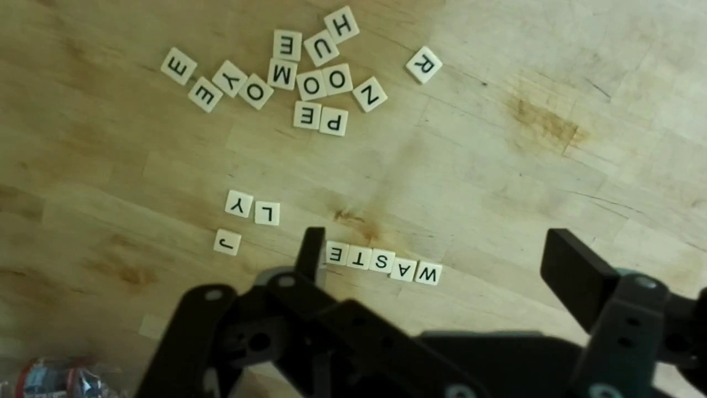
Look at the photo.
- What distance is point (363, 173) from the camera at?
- Around 30.8 cm
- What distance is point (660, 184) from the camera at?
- Around 31.1 cm
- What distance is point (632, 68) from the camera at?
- Around 28.5 cm
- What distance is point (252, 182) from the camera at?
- Around 31.1 cm
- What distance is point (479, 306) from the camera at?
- Around 34.5 cm
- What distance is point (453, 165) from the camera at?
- Around 30.6 cm
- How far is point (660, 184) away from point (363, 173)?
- Around 22.8 cm
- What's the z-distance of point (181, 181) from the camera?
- Around 31.0 cm
